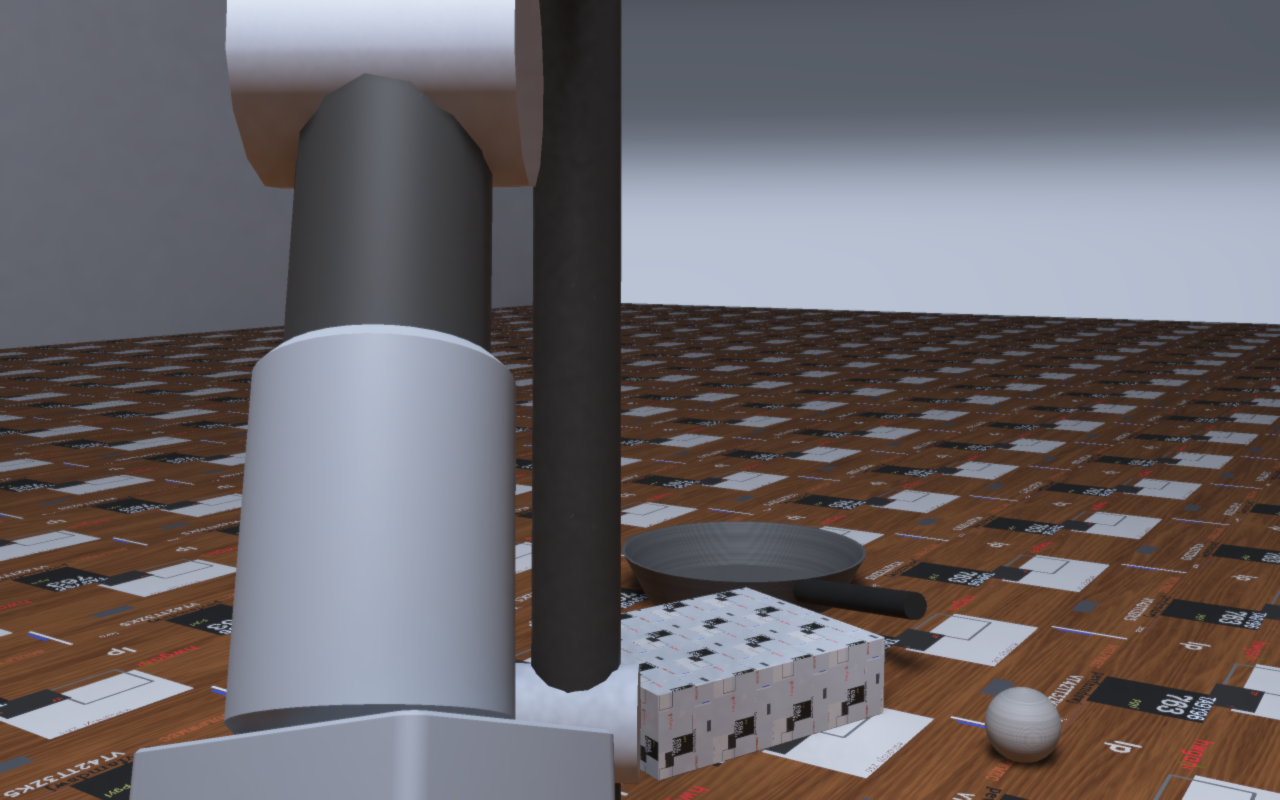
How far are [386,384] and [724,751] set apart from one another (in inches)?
27.25

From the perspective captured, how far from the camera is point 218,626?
1.163m

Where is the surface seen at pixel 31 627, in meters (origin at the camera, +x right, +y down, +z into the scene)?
(-0.558, 0.209, 1.164)

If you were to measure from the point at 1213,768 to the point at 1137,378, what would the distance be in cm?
234.7

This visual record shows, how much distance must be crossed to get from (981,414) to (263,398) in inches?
92.50

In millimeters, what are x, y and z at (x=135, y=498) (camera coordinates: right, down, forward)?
(-687, 134, 1727)

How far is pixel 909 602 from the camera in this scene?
0.991 m

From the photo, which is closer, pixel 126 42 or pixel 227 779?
pixel 227 779

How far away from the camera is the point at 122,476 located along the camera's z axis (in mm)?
1884

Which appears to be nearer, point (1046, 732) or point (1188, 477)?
point (1046, 732)

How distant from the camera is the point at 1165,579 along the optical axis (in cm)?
130.0

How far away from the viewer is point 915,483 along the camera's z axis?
1797mm

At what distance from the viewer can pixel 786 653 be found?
901 millimetres

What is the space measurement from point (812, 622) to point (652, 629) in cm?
12.3

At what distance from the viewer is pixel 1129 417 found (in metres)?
2.409

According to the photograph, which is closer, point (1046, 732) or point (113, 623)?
point (1046, 732)

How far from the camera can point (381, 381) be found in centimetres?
21.9

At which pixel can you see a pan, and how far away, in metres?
(761, 562), 1.349 metres
